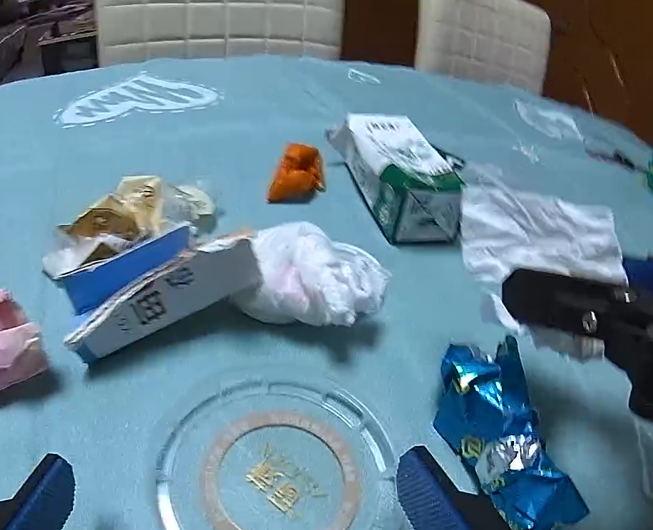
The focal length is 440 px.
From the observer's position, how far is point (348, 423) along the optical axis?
16.1 centimetres

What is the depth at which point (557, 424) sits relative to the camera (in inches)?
7.08

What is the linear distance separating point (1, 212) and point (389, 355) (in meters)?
0.248

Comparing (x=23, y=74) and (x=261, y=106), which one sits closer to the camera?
(x=261, y=106)

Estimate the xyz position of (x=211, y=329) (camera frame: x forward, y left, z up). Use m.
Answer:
(0.183, 0.049, -0.028)

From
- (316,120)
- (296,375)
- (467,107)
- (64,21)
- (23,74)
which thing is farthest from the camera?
(64,21)

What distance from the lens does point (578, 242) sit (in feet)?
0.439

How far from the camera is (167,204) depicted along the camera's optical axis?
216 mm

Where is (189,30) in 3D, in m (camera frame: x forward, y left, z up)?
(0.597, 0.191, 0.378)

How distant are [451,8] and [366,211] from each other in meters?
0.730

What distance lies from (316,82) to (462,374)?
0.429 m

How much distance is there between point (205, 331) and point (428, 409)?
10.1 centimetres

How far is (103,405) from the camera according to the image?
0.143 meters

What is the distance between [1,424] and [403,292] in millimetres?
197

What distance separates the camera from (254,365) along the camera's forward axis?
0.566 feet

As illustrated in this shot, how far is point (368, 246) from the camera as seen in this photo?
0.252m

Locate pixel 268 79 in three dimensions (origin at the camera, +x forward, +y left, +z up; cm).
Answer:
(47.6, 5.8, 21.7)

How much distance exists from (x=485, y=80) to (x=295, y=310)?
923mm

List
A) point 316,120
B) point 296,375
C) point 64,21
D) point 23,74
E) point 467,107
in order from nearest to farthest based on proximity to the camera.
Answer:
point 296,375
point 316,120
point 467,107
point 23,74
point 64,21

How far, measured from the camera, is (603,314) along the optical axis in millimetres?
106

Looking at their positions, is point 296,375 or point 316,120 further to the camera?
point 316,120

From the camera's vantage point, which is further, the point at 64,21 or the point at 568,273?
the point at 64,21

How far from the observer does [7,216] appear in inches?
8.71
